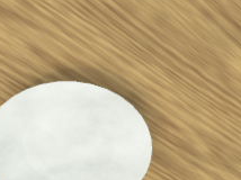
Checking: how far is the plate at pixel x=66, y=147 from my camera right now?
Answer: Approx. 47.7 cm.
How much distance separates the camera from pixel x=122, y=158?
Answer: Approx. 48.8 cm.
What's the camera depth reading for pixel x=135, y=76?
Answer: Approx. 44.1 cm.
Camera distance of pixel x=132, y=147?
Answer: Approx. 47.5 cm.
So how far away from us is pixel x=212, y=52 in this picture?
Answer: Approx. 43.8 cm.
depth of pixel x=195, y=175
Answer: Approx. 52.9 cm.
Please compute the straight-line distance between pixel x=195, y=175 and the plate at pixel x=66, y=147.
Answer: Approx. 19.0 cm.
